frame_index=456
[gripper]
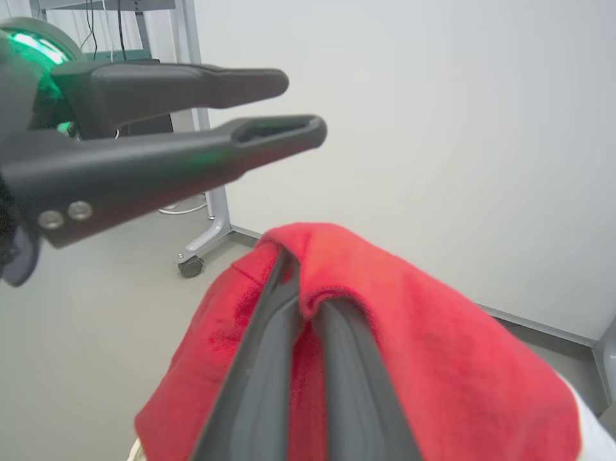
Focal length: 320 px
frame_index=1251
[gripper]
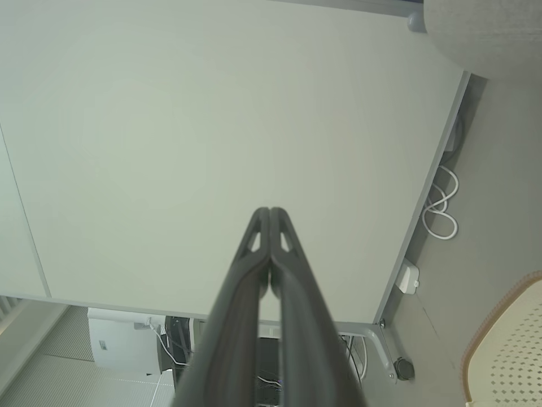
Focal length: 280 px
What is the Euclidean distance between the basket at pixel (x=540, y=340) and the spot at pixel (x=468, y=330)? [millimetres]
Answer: Roughly 253mm
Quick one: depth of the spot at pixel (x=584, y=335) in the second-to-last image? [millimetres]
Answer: Roughly 604mm
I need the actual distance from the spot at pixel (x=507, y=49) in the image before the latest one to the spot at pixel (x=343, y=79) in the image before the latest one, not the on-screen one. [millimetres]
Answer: Roughly 276mm
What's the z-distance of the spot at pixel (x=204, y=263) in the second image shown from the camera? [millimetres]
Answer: Roughly 897mm
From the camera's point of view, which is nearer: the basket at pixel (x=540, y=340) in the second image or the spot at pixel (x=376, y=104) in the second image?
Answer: The basket at pixel (x=540, y=340) in the second image
